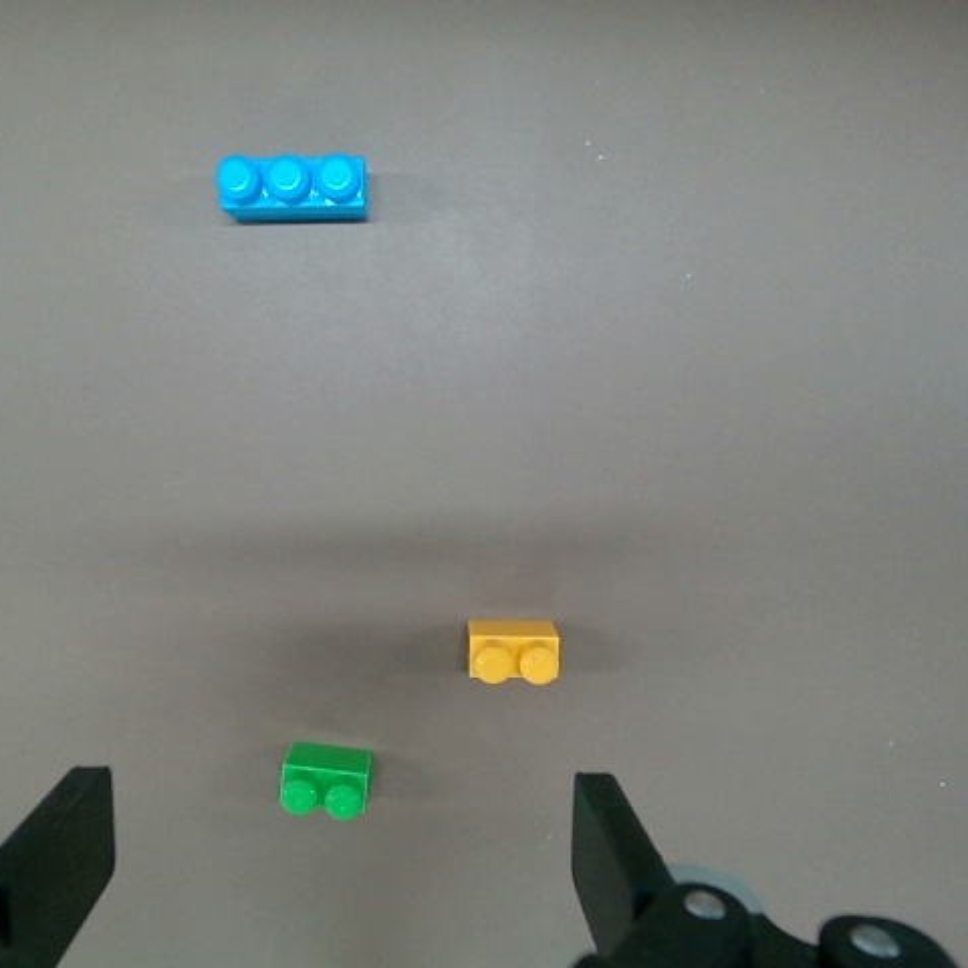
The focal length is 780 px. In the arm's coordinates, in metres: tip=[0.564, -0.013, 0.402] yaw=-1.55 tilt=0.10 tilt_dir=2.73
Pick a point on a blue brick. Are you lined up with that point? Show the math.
Blue brick: at (293, 186)
Going straight down, the gripper lands at: (404, 478)
Gap right in the image ≈ -0.065 m
Gap up in the image ≈ 0.195 m
Image right, in the arm's axes = (cos(yaw), sin(yaw)) = (cos(-1.55), sin(-1.55)) = (0.021, -1.000)
Image up, in the arm's axes = (-sin(yaw), cos(yaw)) = (1.000, 0.021)
Move = gap right × image right + gap up × image up = -0.065 × (0.021, -1.000) + 0.195 × (1.000, 0.021) = (0.194, 0.069) m
Goal = tip + move = (0.564, -0.013) + (0.194, 0.069) = (0.758, 0.056) m
Distance to move = √(0.194² + 0.069²) = 0.206 m
Lined up (within 0.02 m)? 0.206 ≥ 0.02, so no
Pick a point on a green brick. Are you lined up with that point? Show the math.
Green brick: at (325, 781)
Going straight down, the gripper lands at: (404, 478)
Gap right in the image ≈ -0.058 m
Gap up in the image ≈ -0.212 m
Image right, in the arm's axes = (cos(yaw), sin(yaw)) = (cos(-1.55), sin(-1.55)) = (0.021, -1.000)
Image up, in the arm's axes = (-sin(yaw), cos(yaw)) = (1.000, 0.021)
Move = gap right × image right + gap up × image up = -0.058 × (0.021, -1.000) + (-0.212) × (1.000, 0.021) = (-0.213, 0.054) m
Goal = tip + move = (0.564, -0.013) + (-0.213, 0.054) = (0.351, 0.041) m
Distance to move = √((-0.213)² + 0.054²) = 0.220 m
Lined up (within 0.02 m)? 0.220 ≥ 0.02, so no
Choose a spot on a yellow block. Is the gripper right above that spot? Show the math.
Yellow block: at (515, 652)
Going straight down, the gripper lands at: (404, 478)
Gap right in the image ≈ 0.077 m
Gap up in the image ≈ -0.117 m
Image right, in the arm's axes = (cos(yaw), sin(yaw)) = (cos(-1.55), sin(-1.55)) = (0.021, -1.000)
Image up, in the arm's axes = (-sin(yaw), cos(yaw)) = (1.000, 0.021)
Move = gap right × image right + gap up × image up = 0.077 × (0.021, -1.000) + (-0.117) × (1.000, 0.021) = (-0.115, -0.079) m
Goal = tip + move = (0.564, -0.013) + (-0.115, -0.079) = (0.449, -0.092) m
Distance to move = √((-0.115)² + (-0.079)²) = 0.140 m
Lined up (within 0.02 m)? 0.140 ≥ 0.02, so no
